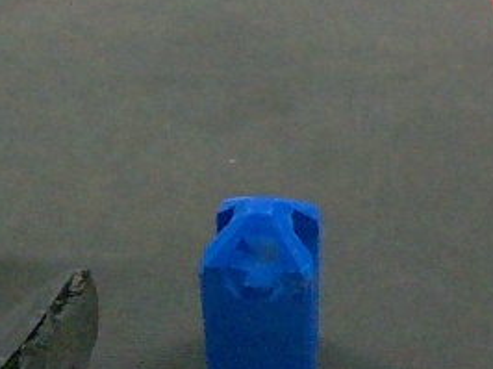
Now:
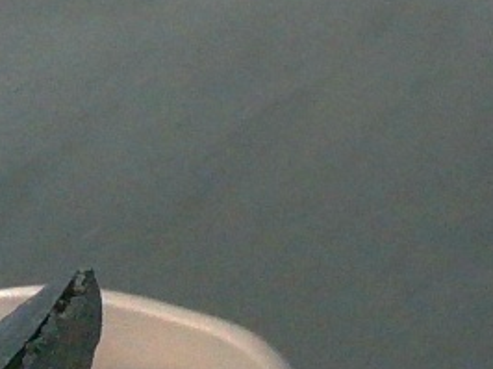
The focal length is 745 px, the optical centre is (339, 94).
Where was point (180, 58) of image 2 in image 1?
out of view
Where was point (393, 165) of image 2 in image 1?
[98, 37]
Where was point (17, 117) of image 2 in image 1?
out of view
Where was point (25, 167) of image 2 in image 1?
out of view
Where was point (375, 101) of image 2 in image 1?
out of view
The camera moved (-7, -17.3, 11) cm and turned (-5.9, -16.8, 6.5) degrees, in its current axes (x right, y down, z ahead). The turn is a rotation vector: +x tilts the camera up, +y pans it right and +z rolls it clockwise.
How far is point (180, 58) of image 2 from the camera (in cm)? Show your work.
Match in image 1: out of view, so can't triangulate
Estimated depth: about 84.4 cm
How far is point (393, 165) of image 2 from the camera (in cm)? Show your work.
Match in image 1: (98, 37)
Lens distortion: small
Without the rotation = (98, 37) rotated by (5.9, 16.8, -6.5) degrees = (314, -22)
Parallax in y = -22 - 165 = -187 px
Pixels from centre = -22 - 94 = -116 px
Depth = (focal length * move down - pixels from centre * move ahead) / parallax = (745 * (-17.3) - (-116) * 11) / (-187) = (-12888.5 - (-1276)) / (-187) = -11612.5 / (-187) = 62.1 cm
